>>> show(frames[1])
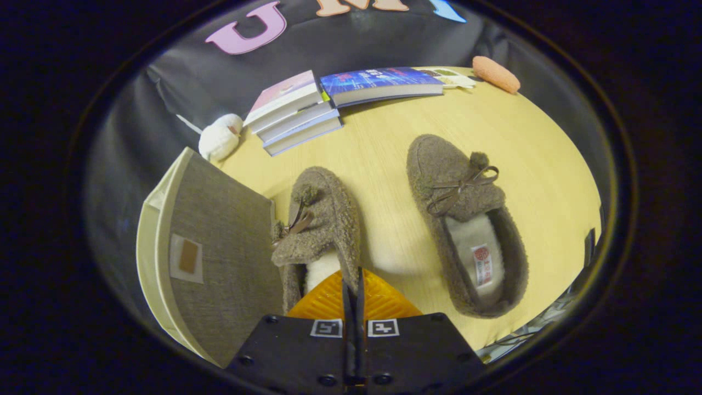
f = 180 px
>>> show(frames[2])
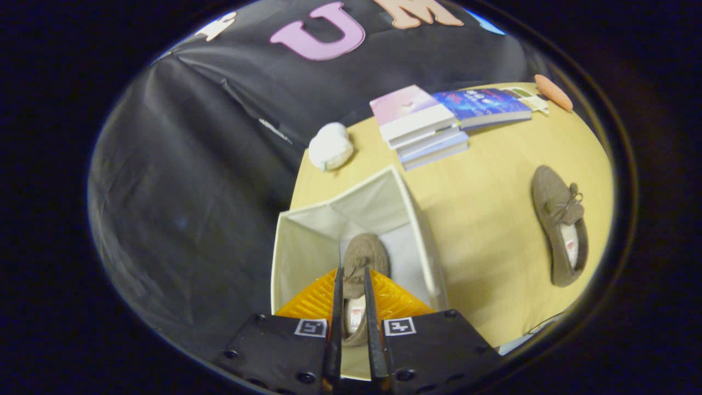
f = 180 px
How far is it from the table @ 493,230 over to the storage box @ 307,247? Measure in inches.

Roughly 13.6 inches

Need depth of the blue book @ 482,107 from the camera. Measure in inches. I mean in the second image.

Roughly 12.1 inches

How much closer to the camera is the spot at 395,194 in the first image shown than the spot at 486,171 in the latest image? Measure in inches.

2.1 inches

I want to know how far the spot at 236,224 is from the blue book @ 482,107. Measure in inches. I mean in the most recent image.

Roughly 32.5 inches

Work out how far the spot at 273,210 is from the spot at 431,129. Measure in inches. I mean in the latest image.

Roughly 24.3 inches

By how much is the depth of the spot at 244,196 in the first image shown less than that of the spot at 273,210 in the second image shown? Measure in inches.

17.1 inches

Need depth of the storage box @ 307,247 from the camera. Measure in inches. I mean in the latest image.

Roughly 12.5 inches

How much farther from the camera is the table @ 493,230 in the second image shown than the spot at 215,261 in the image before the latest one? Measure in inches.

5.0 inches

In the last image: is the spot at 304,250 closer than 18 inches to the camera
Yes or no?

Yes

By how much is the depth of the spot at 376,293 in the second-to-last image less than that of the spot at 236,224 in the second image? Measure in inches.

15.6 inches

